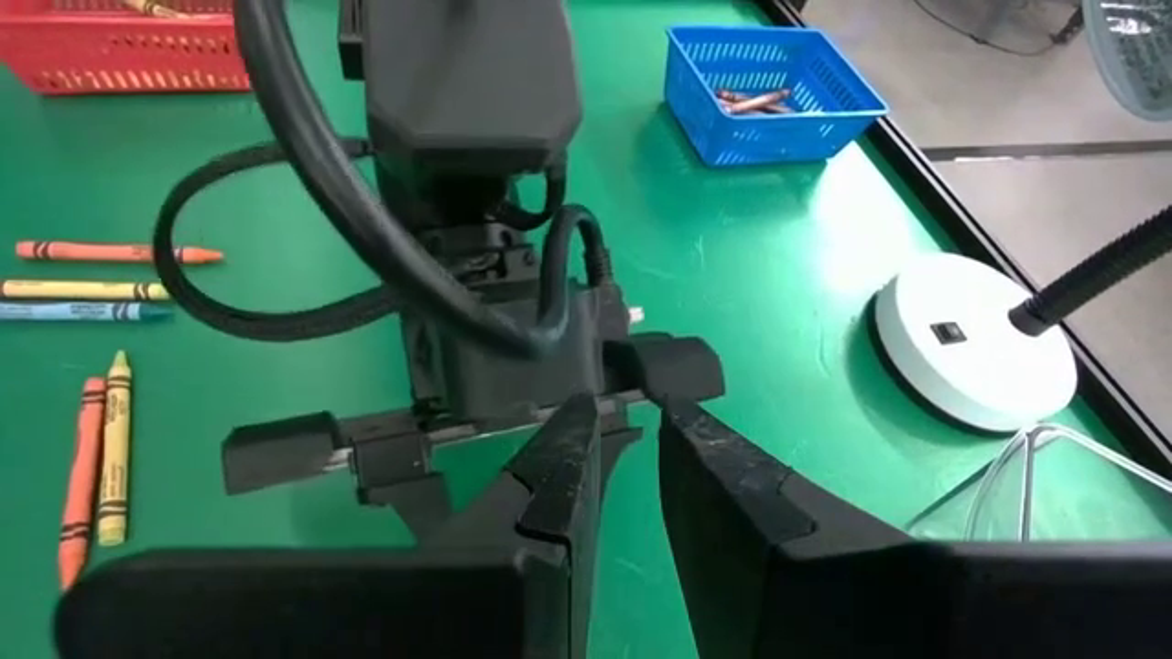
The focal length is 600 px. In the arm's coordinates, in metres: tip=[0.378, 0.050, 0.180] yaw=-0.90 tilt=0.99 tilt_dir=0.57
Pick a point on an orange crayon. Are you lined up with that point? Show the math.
Orange crayon: at (83, 473)
Going straight down, the gripper lands at: (540, 614)
Error right in the picture ≈ -0.195 m
Error up in the picture ≈ 0.045 m
Picture right, in the arm's axes = (cos(yaw), sin(yaw)) = (cos(-0.90), sin(-0.90)) = (0.622, -0.783)
Picture up, in the arm's axes = (-sin(yaw), cos(yaw)) = (0.783, 0.622)
Move = error right × picture right + error up × picture up = -0.195 × (0.622, -0.783) + 0.045 × (0.783, 0.622) = (-0.086, 0.181) m
Target = tip + move = (0.378, 0.050) + (-0.086, 0.181) = (0.292, 0.231) m
Distance to move = √((-0.086)² + 0.181²) = 0.200 m
Lined up (within 0.02 m)? 0.200 ≥ 0.02, so no
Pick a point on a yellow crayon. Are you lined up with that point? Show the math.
Yellow crayon: at (116, 445)
Going straight down, the gripper lands at: (540, 614)
Error right in the picture ≈ -0.189 m
Error up in the picture ≈ 0.058 m
Picture right, in the arm's axes = (cos(yaw), sin(yaw)) = (cos(-0.90), sin(-0.90)) = (0.622, -0.783)
Picture up, in the arm's axes = (-sin(yaw), cos(yaw)) = (0.783, 0.622)
Move = error right × picture right + error up × picture up = -0.189 × (0.622, -0.783) + 0.058 × (0.783, 0.622) = (-0.072, 0.184) m
Target = tip + move = (0.378, 0.050) + (-0.072, 0.184) = (0.306, 0.234) m
Distance to move = √((-0.072)² + 0.184²) = 0.198 m
Lined up (within 0.02 m)? 0.198 ≥ 0.02, so no
